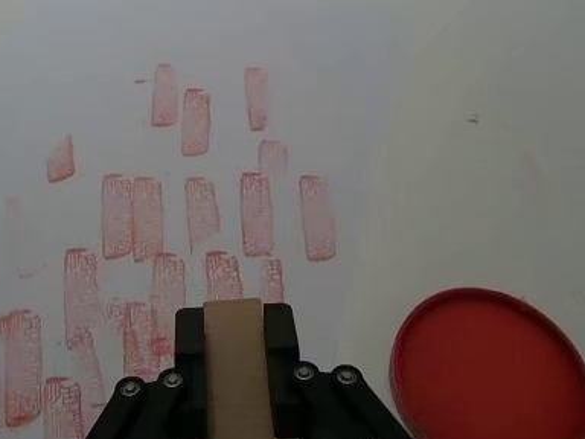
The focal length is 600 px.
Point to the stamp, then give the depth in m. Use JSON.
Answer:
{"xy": [238, 389], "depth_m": 0.152}

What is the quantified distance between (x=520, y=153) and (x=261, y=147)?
4.82 inches

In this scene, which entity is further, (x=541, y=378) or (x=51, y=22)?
(x=51, y=22)

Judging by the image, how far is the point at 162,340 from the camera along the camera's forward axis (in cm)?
23.0

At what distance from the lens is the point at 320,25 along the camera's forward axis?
321 mm

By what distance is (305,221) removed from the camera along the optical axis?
0.268 m

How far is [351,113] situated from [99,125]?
0.122m

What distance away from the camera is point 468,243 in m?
0.270

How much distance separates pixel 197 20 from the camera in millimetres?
314

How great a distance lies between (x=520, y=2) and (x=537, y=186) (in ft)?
0.400

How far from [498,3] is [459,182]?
124 millimetres

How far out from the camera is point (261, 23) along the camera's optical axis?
1.041ft

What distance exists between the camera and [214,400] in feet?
0.491

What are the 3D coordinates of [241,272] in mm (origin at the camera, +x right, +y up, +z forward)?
(-22, -22, 253)

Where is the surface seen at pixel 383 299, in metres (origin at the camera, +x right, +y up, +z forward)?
(0.036, -0.032, 0.253)

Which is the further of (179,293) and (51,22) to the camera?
(51,22)

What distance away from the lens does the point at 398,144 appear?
0.953 feet
